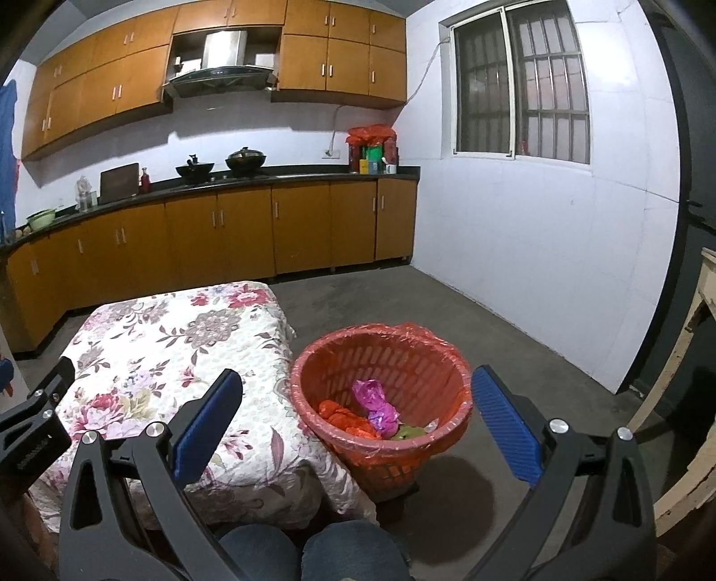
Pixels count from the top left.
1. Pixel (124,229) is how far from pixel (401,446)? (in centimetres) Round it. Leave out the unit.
204
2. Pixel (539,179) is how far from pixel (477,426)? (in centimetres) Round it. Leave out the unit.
124
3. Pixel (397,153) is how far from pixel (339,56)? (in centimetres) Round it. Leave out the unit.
105
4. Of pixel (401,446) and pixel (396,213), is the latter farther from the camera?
Yes
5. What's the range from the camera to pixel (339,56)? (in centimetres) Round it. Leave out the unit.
162
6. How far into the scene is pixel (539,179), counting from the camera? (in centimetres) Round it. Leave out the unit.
114
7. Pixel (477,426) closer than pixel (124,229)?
Yes
